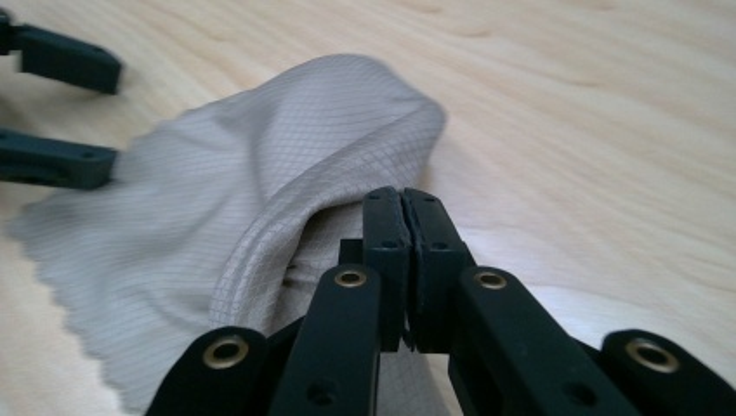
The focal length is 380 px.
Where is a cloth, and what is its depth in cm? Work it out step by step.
Location: (190, 250)
Endpoints: (69, 319), (426, 99)
Size in the image = sqrt((426 - 69)^2 + (319 - 99)^2) = 419 px
True size: about 17.6 cm
Distance = focal length * true size / size in the image = 380 * 17.6 / 419 = 16.0 cm
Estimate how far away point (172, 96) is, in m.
0.200
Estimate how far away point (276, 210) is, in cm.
12.6
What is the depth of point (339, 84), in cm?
17.5
